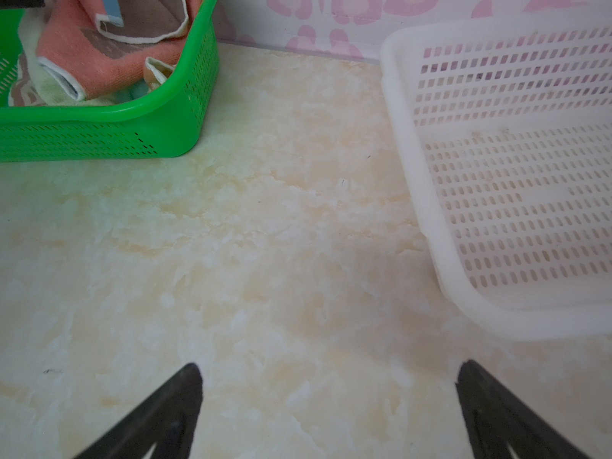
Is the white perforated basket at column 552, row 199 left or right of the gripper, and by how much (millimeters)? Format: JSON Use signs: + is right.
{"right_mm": 242}

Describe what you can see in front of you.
A pale, marbled surface has a green plastic basket holding cloths at the upper left and an empty white perforated basket at the right. Behind them is a pink and white patterned backdrop. Two dark gripper fingers reach in from the bottom of the view.

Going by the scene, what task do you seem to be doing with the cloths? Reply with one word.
Transferring

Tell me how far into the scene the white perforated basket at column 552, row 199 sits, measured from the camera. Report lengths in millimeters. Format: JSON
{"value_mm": 273}

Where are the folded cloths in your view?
The cloths are in the green basket.

